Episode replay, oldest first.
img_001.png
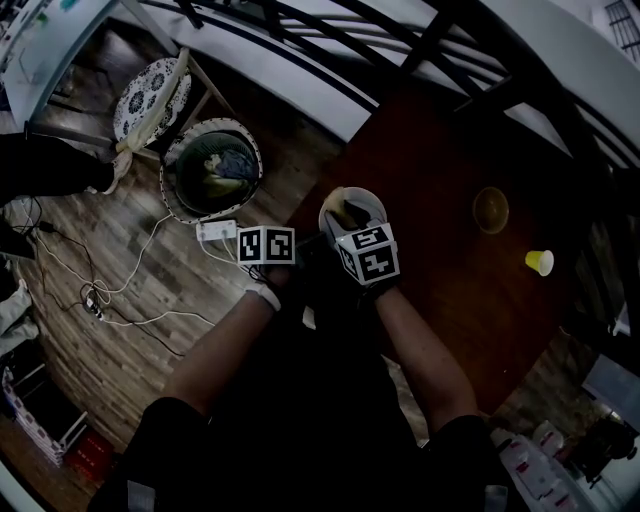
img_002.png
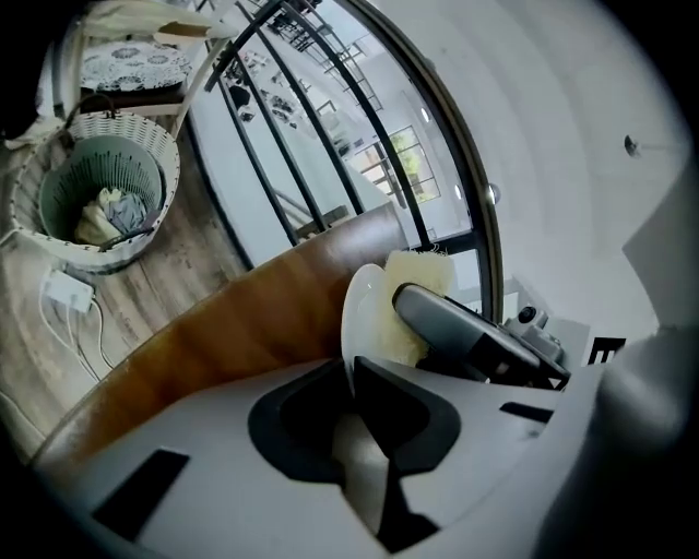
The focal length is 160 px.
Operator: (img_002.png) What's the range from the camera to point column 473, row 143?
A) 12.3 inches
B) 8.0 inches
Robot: A) 12.3 inches
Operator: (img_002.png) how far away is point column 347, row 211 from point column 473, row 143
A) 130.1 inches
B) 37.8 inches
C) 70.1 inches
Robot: C) 70.1 inches
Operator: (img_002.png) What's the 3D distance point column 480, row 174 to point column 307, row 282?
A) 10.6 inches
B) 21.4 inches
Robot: B) 21.4 inches
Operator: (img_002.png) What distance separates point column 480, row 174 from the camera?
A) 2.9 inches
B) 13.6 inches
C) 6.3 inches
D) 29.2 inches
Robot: B) 13.6 inches
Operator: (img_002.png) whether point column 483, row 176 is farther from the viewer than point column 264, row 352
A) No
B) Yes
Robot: B) Yes
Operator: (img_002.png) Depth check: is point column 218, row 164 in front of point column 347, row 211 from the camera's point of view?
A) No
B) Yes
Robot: B) Yes
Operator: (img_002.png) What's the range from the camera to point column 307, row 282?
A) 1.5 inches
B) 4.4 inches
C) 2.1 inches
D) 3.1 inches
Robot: B) 4.4 inches
